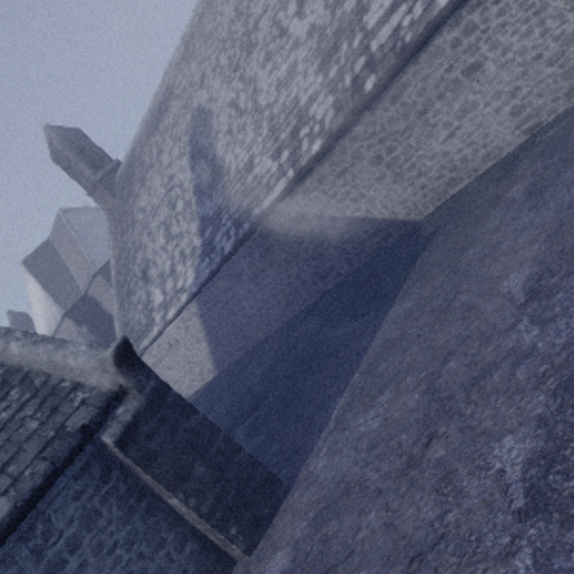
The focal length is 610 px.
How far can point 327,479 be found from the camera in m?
7.90

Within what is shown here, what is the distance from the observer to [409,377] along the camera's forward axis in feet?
27.7

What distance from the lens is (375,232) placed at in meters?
16.2

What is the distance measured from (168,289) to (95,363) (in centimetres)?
1483

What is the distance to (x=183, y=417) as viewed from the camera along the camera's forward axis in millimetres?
8276

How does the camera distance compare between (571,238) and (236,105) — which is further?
(236,105)

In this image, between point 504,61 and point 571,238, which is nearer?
point 571,238

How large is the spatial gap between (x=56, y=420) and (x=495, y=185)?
358 inches

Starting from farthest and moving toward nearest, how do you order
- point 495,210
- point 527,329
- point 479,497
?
point 495,210 > point 527,329 > point 479,497

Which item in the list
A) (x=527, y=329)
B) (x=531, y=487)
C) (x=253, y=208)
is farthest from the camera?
(x=253, y=208)

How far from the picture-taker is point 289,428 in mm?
10927

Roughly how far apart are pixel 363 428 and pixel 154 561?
3.36 metres

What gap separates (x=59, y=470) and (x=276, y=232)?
11404 mm

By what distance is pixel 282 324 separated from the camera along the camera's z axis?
2010 cm

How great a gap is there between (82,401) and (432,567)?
520 centimetres

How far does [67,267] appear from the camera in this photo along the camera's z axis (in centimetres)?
3804

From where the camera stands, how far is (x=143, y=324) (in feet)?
82.5

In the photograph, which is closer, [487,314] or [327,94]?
[487,314]

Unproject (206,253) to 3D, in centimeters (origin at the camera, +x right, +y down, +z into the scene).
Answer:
(-275, -98, 2027)

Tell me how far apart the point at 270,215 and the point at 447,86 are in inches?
232

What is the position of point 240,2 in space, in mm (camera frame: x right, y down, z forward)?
(-1536, -8231, 19629)

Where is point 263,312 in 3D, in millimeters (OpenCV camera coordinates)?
(-865, 954, 20188)

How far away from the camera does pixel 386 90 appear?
13.9 metres
